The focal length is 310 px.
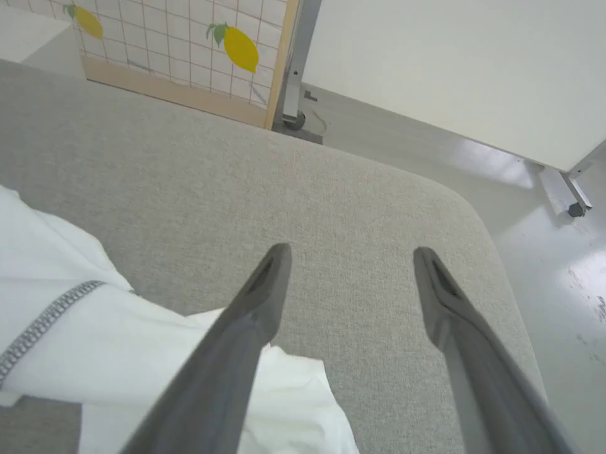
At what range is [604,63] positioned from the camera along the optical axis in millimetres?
772

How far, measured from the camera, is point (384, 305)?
0.813 feet

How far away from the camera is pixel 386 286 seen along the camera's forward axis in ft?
0.847

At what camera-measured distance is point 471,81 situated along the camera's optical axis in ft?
2.872

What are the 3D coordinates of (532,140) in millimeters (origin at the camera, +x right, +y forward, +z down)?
(807, 1000, -307)

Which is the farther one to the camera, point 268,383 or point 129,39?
point 129,39

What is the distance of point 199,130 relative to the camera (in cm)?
31.1

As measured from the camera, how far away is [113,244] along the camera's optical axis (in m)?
0.214

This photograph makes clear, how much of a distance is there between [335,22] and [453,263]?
772 millimetres

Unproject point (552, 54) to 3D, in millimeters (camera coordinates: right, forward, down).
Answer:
(704, 782, -491)

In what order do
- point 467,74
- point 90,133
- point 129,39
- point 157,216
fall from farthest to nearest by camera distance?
1. point 467,74
2. point 129,39
3. point 90,133
4. point 157,216

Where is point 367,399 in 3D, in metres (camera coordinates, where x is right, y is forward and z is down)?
(0.042, 0.201, 0.114)

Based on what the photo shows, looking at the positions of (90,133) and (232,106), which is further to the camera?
(232,106)

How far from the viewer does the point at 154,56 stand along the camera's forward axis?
2.506 feet

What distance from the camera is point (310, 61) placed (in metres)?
0.900

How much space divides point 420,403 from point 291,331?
0.344 feet

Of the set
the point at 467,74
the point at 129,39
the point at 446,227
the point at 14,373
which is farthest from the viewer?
the point at 467,74

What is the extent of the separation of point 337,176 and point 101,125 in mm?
214

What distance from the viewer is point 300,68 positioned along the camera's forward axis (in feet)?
2.953

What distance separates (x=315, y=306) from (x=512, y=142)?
113.7 centimetres

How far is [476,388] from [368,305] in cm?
18.2

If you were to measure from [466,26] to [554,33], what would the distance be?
0.800 feet
